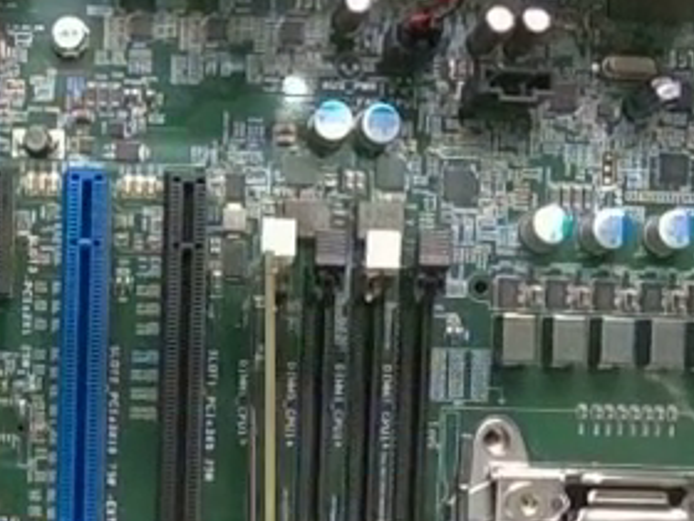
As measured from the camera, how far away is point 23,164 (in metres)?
0.20

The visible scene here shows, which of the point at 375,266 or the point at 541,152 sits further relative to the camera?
the point at 541,152

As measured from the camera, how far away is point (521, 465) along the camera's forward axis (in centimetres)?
21.0

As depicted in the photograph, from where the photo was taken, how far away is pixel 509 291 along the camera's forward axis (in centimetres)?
21.5

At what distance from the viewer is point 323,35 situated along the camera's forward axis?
214 mm

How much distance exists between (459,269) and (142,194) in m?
0.07

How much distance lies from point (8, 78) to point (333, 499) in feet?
0.37

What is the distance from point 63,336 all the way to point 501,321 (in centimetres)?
9.1

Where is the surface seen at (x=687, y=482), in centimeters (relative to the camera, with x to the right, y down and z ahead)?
(7.1, 4.7, 21.4)

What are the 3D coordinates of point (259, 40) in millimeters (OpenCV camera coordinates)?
(-19, -46, 212)

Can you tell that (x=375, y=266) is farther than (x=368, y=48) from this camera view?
No

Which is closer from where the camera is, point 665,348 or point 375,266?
point 375,266

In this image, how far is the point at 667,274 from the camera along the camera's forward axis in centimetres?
22.1

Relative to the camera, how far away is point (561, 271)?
0.22 m

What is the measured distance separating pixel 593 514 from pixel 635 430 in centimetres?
2.1

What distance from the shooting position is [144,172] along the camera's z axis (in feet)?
0.68

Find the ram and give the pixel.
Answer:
(271,455)

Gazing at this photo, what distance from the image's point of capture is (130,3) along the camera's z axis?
0.683 ft
